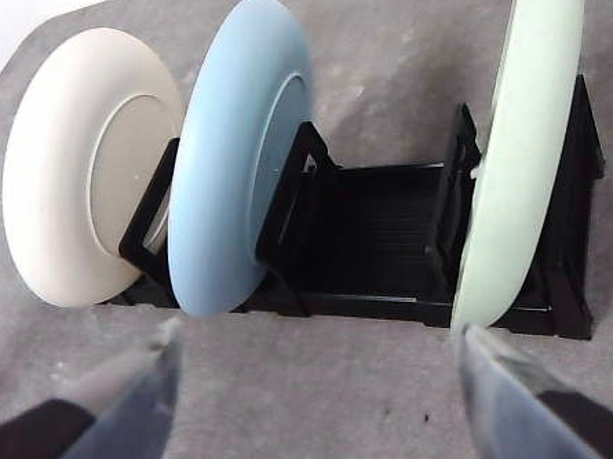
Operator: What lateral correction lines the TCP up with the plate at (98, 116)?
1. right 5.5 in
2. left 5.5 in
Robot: 2.
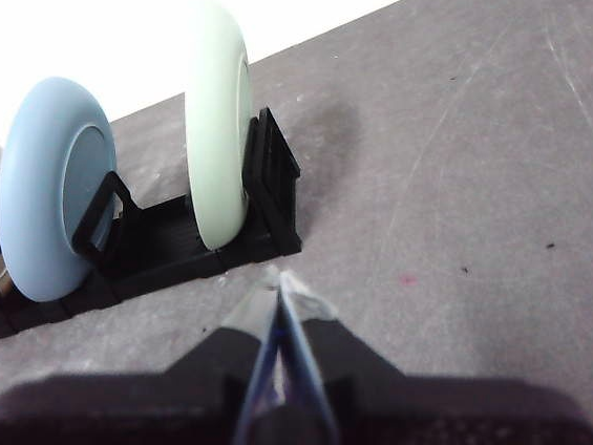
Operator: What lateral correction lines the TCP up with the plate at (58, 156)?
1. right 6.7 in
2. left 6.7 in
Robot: 2.
